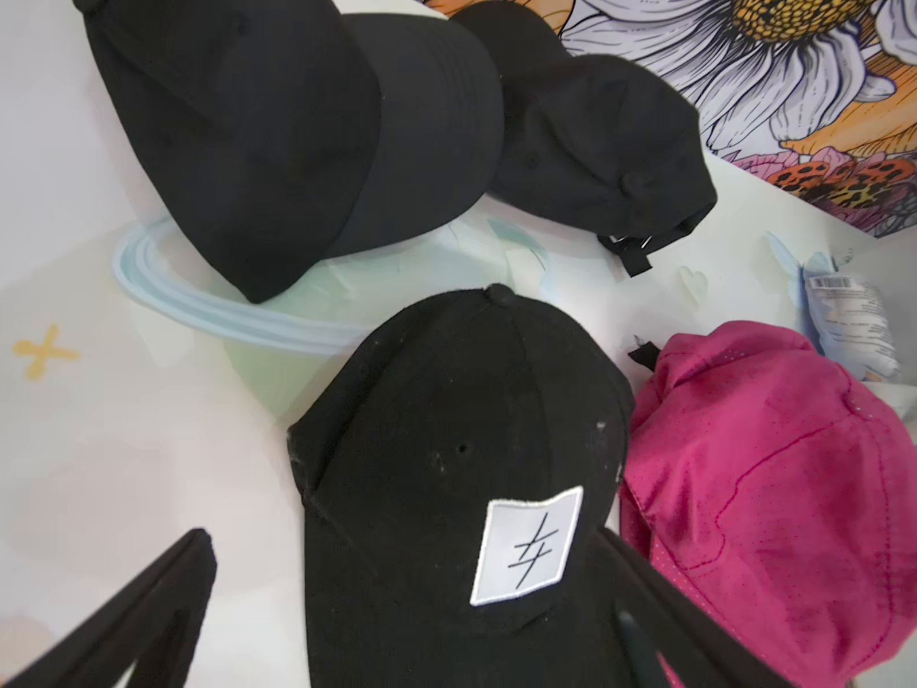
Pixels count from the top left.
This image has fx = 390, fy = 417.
the pink cap offset from gripper (L/R) (cm):
right 22.1
TCP to the pink cap along tool axis (cm):
10.1
